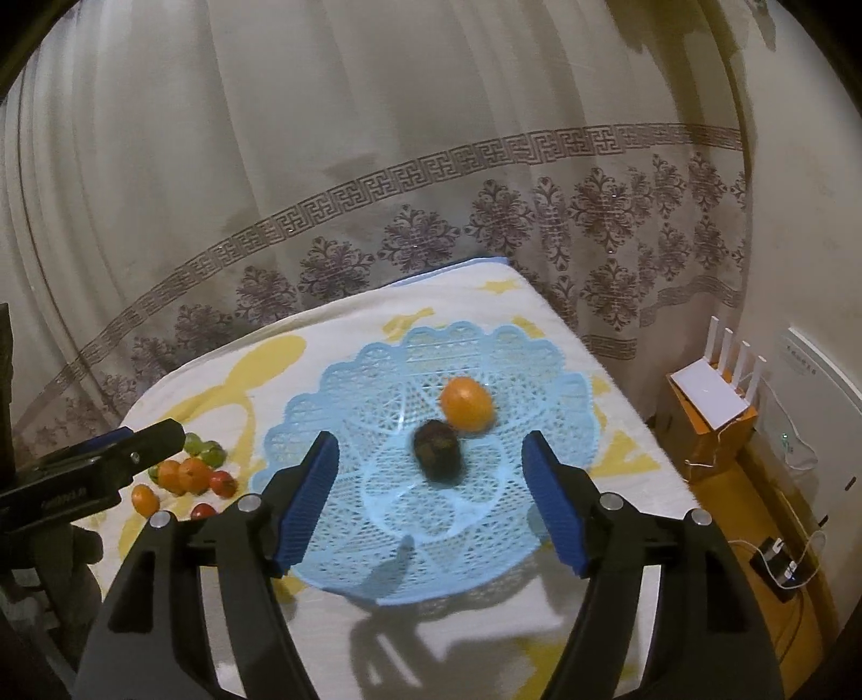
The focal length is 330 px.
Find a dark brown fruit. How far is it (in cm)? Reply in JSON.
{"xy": [437, 450], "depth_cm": 20.3}
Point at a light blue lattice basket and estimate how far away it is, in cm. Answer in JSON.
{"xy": [544, 399], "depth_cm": 21.0}
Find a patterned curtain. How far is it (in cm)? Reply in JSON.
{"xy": [377, 189], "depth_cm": 50.0}
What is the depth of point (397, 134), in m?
0.447
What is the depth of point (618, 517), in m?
0.066
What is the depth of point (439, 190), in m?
0.505
